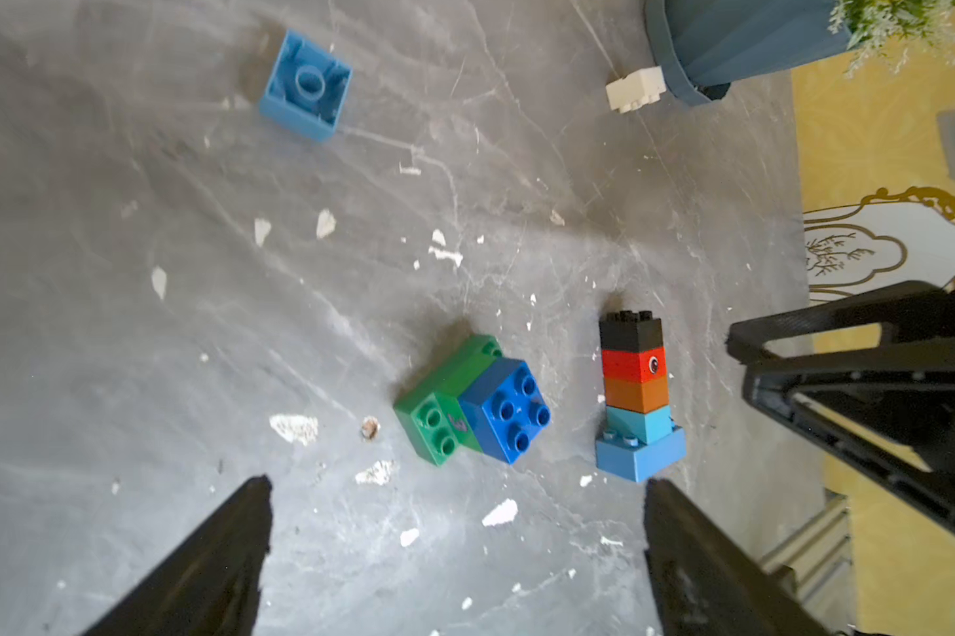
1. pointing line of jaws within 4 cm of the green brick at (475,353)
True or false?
False
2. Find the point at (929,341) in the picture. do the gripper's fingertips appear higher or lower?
Lower
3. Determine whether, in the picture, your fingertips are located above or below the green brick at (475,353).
Below
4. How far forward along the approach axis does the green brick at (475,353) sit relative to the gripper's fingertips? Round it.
Approximately 13 cm
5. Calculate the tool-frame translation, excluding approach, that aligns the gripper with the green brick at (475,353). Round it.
Right: 1 cm / down: 6 cm
